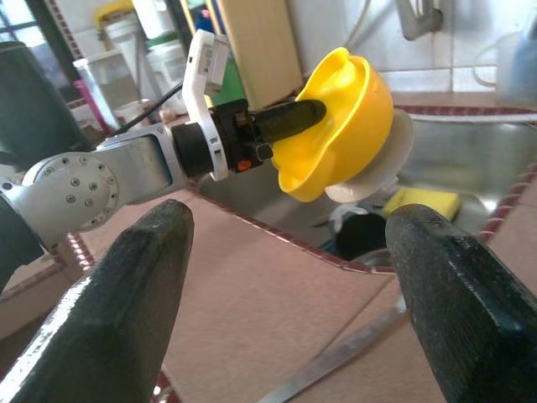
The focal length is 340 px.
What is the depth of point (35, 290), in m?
0.606
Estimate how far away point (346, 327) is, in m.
0.220
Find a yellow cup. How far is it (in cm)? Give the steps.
Pixel: (321, 157)
Endpoints: (291, 195), (373, 70)
Apparent size = √((373 - 291)² + (195 - 70)²) = 149 px
Real size ≈ 11.1 cm
Distance = focal length × real size / apparent size = 340 × 11.1 / 149 = 25.3 cm
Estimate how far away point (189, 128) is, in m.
0.276
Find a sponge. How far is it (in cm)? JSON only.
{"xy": [445, 201], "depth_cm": 50.9}
